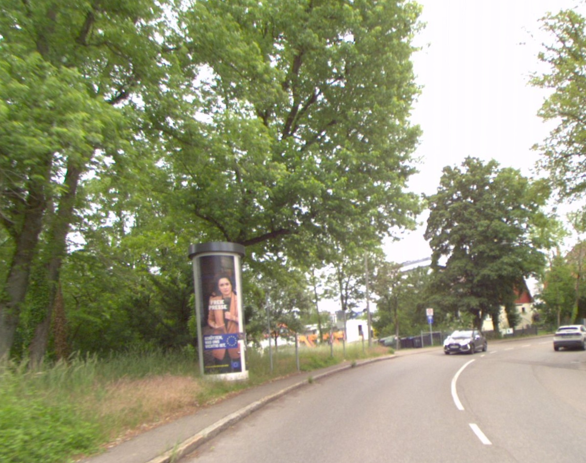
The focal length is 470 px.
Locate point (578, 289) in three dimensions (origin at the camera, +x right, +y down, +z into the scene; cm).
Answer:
(3129, 575, 4732)

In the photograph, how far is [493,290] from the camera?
126 feet

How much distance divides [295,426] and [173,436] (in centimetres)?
208

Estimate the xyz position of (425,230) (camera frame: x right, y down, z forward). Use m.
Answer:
(12.73, -0.14, 44.06)

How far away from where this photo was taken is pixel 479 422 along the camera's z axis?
25.0ft

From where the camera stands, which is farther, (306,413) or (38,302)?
(38,302)

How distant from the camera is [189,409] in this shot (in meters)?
9.54

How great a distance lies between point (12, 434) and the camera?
547 cm

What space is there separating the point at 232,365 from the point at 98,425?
6.32m

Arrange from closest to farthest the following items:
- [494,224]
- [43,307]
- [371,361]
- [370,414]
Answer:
1. [370,414]
2. [43,307]
3. [371,361]
4. [494,224]

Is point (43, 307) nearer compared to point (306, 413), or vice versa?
point (306, 413)

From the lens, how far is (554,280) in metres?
55.5

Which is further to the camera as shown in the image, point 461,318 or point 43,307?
point 461,318

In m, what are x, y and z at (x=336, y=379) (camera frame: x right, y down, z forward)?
(1.51, 5.00, 15.49)

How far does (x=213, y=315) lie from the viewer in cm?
1338

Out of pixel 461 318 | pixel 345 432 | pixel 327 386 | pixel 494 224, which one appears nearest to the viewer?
pixel 345 432

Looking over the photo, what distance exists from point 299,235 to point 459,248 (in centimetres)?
3087

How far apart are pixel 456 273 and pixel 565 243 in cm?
2002

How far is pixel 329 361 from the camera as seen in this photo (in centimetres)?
2030

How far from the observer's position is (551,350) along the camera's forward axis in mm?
25490

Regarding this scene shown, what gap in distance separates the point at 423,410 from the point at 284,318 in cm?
2218

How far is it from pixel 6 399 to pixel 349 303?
4751 centimetres

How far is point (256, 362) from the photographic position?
54.7 feet
